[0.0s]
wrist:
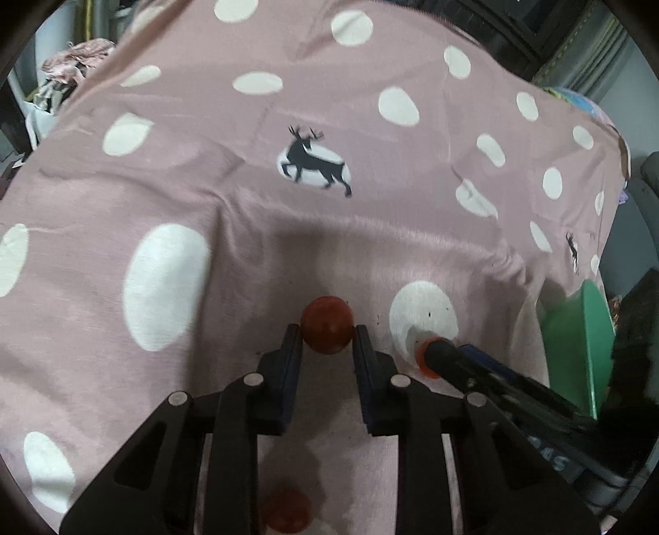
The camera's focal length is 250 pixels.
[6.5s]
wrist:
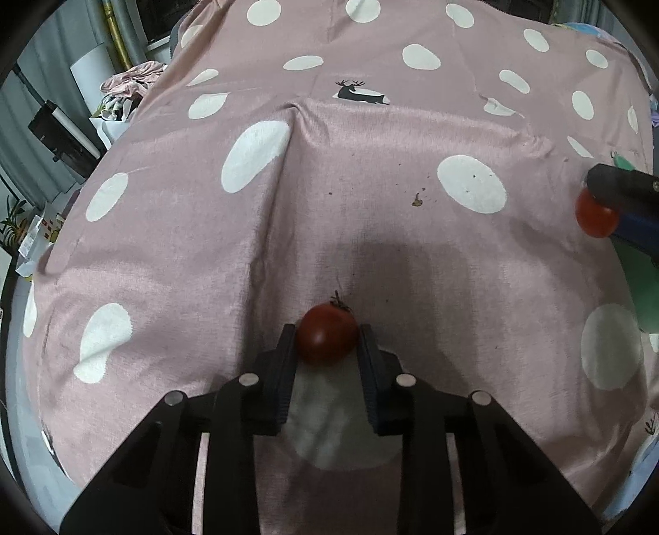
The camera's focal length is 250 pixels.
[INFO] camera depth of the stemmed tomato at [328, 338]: 107 millimetres
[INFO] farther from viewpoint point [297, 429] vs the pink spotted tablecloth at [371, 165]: the pink spotted tablecloth at [371, 165]
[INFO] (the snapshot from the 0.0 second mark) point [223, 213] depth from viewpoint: 135 millimetres
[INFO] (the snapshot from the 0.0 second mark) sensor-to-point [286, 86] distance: 270 millimetres
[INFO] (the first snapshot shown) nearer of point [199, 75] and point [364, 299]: point [364, 299]
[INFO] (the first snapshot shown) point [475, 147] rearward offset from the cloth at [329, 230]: 174 millimetres
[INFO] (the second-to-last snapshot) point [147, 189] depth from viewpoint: 139 millimetres
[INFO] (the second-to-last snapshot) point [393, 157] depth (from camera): 258 millimetres
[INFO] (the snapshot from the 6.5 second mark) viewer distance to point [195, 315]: 122 millimetres
